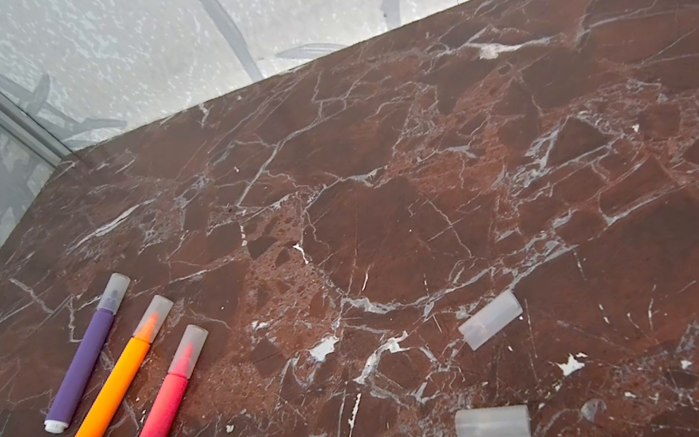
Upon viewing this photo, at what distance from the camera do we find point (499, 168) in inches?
12.19

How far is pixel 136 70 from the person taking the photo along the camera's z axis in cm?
67.2

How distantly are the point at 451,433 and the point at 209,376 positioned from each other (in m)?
0.191

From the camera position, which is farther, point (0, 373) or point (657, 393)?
point (0, 373)

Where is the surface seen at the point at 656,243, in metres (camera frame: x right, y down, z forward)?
(0.173, 0.012, 0.218)

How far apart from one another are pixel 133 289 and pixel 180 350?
0.442ft

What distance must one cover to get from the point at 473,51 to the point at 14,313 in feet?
1.810

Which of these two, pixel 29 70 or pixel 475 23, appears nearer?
pixel 475 23

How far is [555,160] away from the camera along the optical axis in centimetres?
28.9

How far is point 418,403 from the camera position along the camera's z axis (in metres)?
0.231

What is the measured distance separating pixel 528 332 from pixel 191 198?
0.385 metres

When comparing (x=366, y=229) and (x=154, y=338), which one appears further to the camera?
(x=154, y=338)

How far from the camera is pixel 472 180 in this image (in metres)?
0.315

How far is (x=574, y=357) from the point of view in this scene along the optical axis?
20.3 cm

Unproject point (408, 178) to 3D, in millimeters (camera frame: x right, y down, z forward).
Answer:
(50, -29, 351)

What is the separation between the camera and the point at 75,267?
1.717ft

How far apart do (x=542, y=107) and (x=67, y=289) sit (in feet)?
1.647

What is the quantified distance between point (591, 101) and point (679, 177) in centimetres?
9.2

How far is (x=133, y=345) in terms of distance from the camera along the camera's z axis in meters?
0.367

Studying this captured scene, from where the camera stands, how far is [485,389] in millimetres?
217

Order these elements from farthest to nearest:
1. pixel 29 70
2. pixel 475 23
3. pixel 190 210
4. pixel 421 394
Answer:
pixel 29 70 > pixel 190 210 > pixel 475 23 > pixel 421 394

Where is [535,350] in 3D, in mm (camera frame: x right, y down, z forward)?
(102, 67, 216)

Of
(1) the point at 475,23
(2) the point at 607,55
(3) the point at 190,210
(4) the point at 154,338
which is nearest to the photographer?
(2) the point at 607,55
